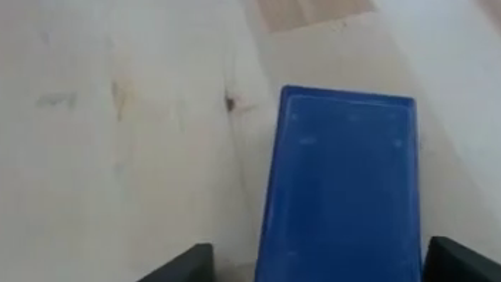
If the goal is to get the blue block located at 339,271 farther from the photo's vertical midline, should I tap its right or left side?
left
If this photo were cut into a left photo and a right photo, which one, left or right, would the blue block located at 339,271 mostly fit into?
right
